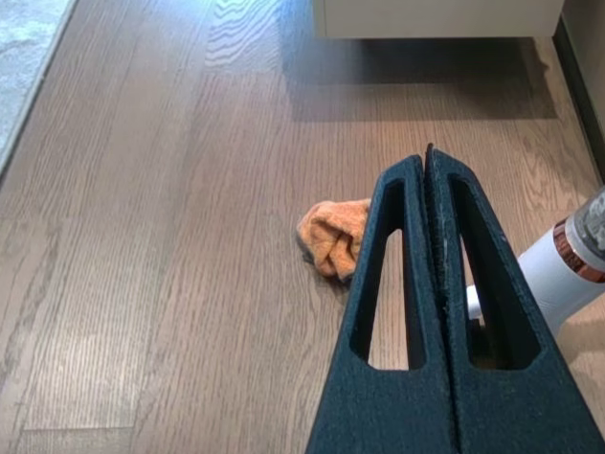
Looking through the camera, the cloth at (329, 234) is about 80 centimetres away.
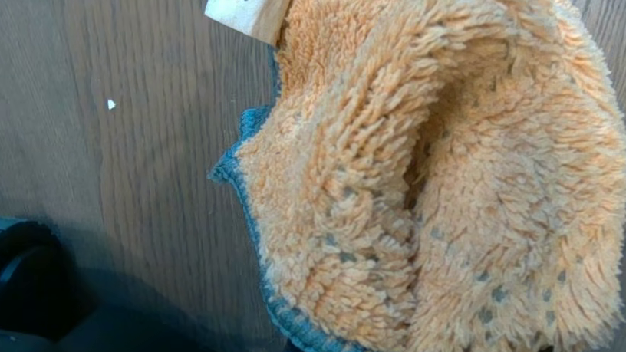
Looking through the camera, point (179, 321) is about 53 centimetres away.
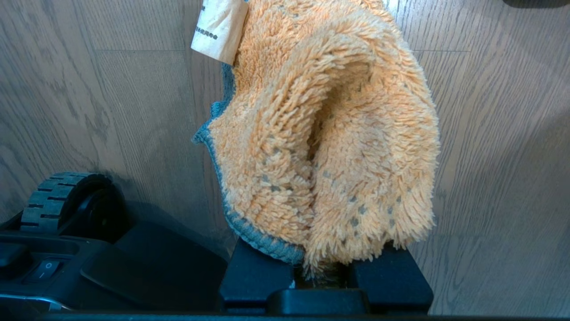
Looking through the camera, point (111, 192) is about 47 centimetres away.
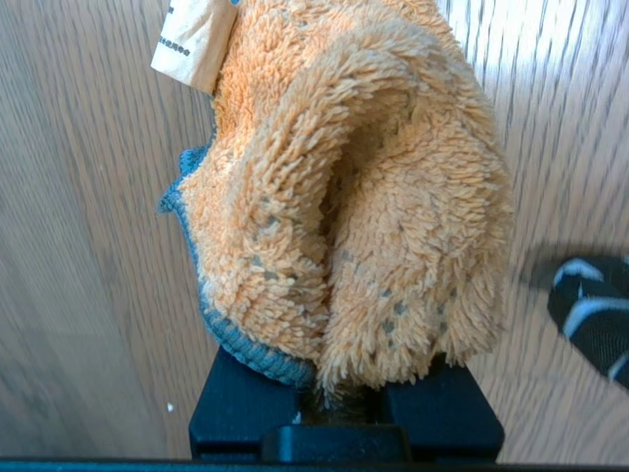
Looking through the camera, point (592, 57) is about 23 centimetres away.
